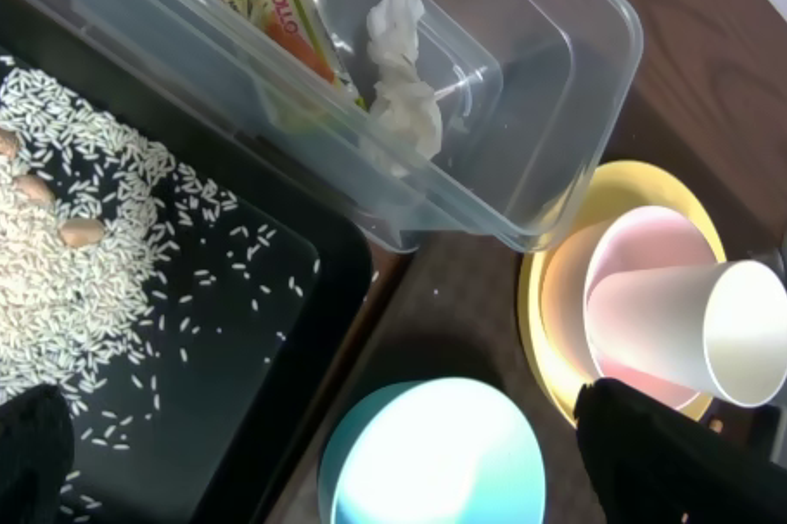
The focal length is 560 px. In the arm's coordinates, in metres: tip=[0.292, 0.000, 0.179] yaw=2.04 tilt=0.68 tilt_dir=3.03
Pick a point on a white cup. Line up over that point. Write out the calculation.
White cup: pixel (691, 324)
Where the gripper would land: (159, 319)
Offset right in the picture ≈ 0.247 m
Offset up in the picture ≈ -0.003 m
Picture right, in the arm's axes = (cos(yaw), sin(yaw)) = (cos(2.04), sin(2.04)) = (-0.452, 0.892)
Picture up, in the arm's axes = (-sin(yaw), cos(yaw)) = (-0.892, -0.452)
Move = offset right × picture right + offset up × picture up = 0.247 × (-0.452, 0.892) + (-0.003) × (-0.892, -0.452) = (-0.109, 0.222) m
Target = tip + move = (0.292, 0.000) + (-0.109, 0.222) = (0.183, 0.222) m
Length of the move = √((-0.109)² + 0.222²) = 0.247 m
Lined up to begin with (within 0.02 m)? 0.247 ≥ 0.02, so no
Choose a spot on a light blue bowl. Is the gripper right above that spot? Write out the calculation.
Light blue bowl: pixel (433, 460)
Where the gripper would land: (159, 319)
Offset right in the picture ≈ 0.146 m
Offset up in the picture ≈ -0.081 m
Picture right, in the arm's axes = (cos(yaw), sin(yaw)) = (cos(2.04), sin(2.04)) = (-0.452, 0.892)
Picture up, in the arm's axes = (-sin(yaw), cos(yaw)) = (-0.892, -0.452)
Move = offset right × picture right + offset up × picture up = 0.146 × (-0.452, 0.892) + (-0.081) × (-0.892, -0.452) = (0.006, 0.167) m
Target = tip + move = (0.292, 0.000) + (0.006, 0.167) = (0.298, 0.167) m
Length of the move = √(0.006² + 0.167²) = 0.167 m
Lined up (within 0.02 m)? 0.167 ≥ 0.02, so no
